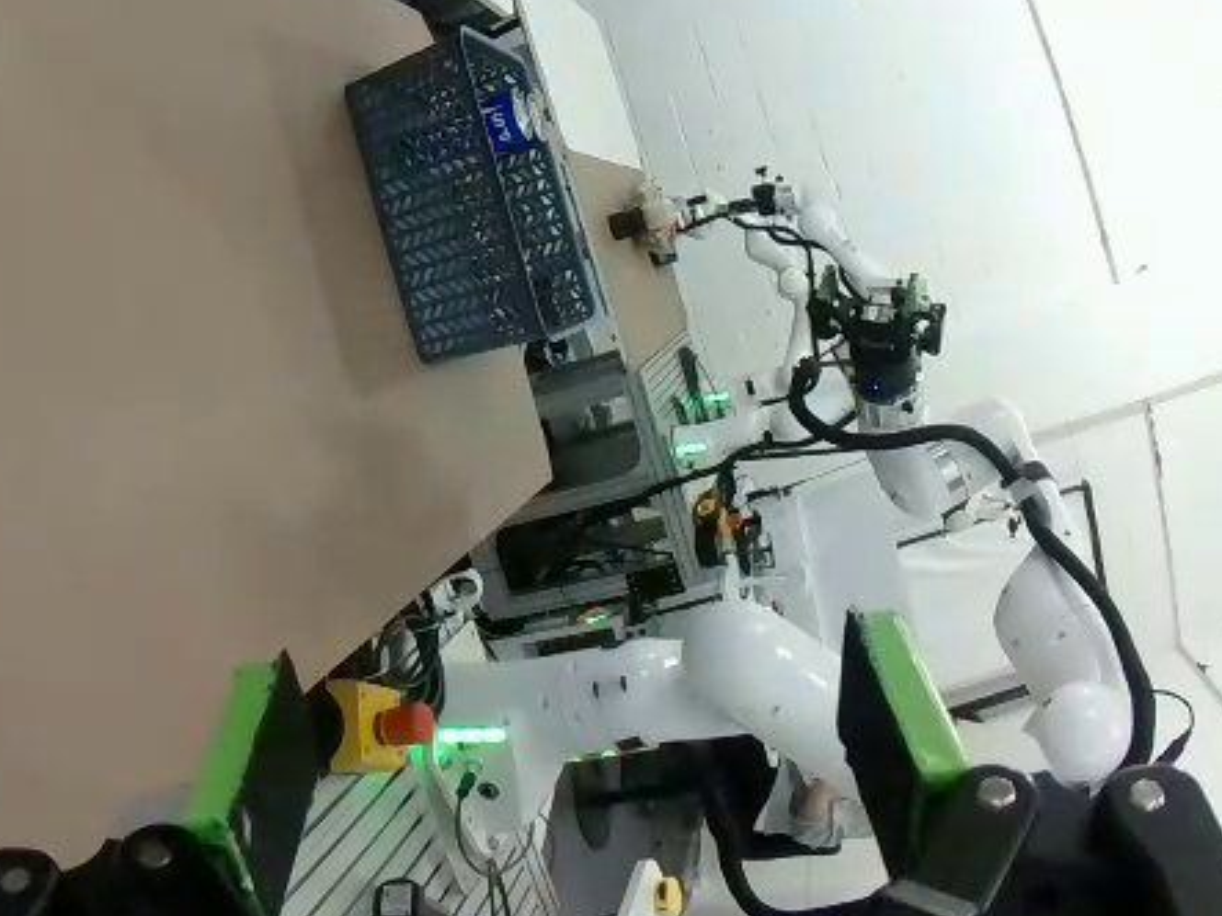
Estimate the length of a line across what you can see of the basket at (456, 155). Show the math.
True span: about 27.3 cm
Edge pixels: (428, 49), (511, 344)
Span in the image = sqrt((511 - 428)^2 + (344 - 49)^2) = 306 px
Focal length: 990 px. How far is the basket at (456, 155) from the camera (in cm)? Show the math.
Depth = focal length * true span / span in the image = 990 * 27.3 / 306 = 88.3 cm
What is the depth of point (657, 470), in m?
2.596
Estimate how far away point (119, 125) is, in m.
0.561
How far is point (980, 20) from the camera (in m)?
4.036
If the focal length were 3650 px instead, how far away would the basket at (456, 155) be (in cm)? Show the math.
Depth = focal length * true span / span in the image = 3650 * 27.3 / 306 = 325.6 cm
